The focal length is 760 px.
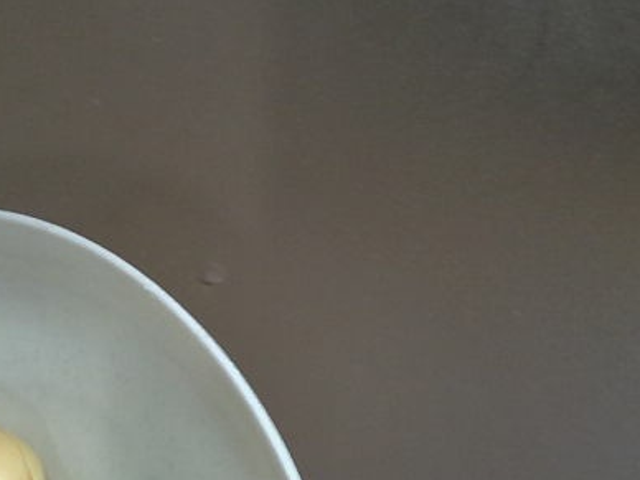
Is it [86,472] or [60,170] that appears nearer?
[86,472]

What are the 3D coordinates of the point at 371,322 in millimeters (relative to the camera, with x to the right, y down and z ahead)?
(13, 21, 194)

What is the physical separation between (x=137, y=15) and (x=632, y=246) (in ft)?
0.47

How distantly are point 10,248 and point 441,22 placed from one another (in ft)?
0.40

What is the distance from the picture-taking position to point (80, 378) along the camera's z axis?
17.6 centimetres

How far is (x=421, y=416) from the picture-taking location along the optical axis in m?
0.19

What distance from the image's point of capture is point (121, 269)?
168mm

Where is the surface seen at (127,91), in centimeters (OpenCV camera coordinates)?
(-5.4, -4.2, 21.1)

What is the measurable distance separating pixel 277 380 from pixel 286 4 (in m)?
0.10

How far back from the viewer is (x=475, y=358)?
18.9 centimetres

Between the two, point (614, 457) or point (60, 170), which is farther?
point (60, 170)

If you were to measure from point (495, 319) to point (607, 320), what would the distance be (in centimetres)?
2.6

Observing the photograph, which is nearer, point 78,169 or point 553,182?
point 553,182

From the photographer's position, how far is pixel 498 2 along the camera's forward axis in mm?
198

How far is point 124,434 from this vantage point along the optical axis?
0.568 feet

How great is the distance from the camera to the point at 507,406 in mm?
186

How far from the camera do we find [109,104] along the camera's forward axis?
0.21m

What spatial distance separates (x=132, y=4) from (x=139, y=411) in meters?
0.12

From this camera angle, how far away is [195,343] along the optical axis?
16.7 centimetres

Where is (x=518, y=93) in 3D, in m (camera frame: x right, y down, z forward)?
(0.049, -0.037, 0.195)

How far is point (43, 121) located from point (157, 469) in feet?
0.35
